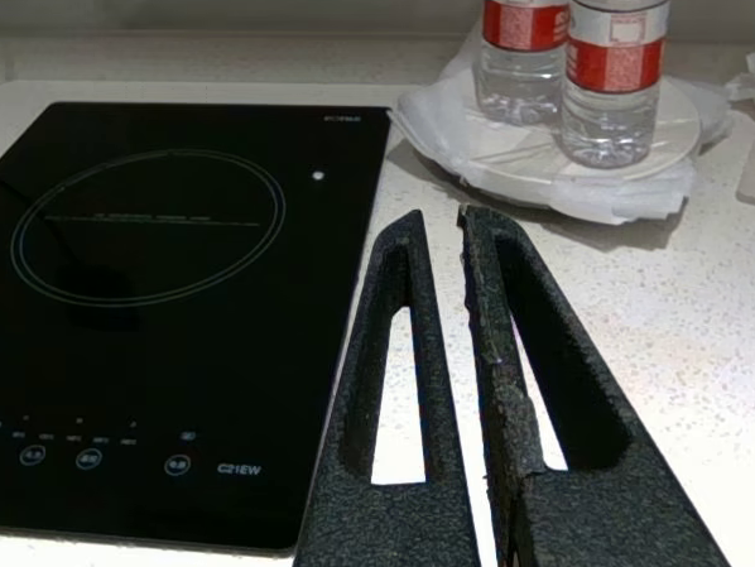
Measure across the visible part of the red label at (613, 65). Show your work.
Actual size: about 5.7 cm
Endpoints: (567, 66), (660, 65)
Apparent size = sqrt((660 - 567)^2 + (66 - 65)^2) = 93 px
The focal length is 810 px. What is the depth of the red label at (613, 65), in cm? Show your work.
Distance = focal length * actual size / apparent size = 810 * 5.7 / 93 = 49.6 cm
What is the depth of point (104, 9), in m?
0.721
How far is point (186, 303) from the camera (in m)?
0.490
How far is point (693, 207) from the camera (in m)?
0.557
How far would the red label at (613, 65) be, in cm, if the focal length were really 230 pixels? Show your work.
Distance = focal length * actual size / apparent size = 230 * 5.7 / 93 = 14.1 cm
